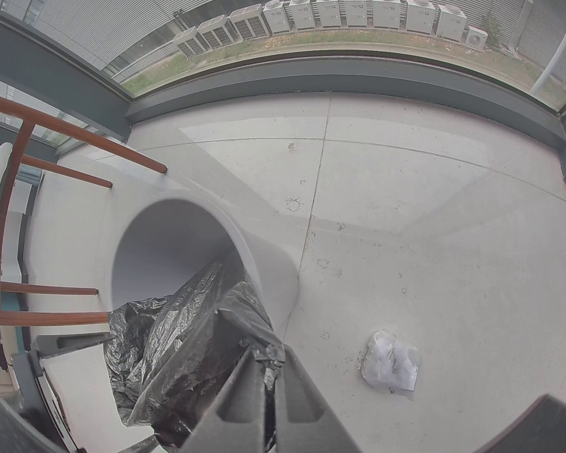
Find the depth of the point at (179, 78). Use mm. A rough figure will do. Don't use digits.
Five hundred twenty-three millimetres
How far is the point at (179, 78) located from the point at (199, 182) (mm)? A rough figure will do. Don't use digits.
Three hundred ninety-two millimetres
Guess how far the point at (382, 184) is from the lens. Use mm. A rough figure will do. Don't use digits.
Three hundred sixty millimetres
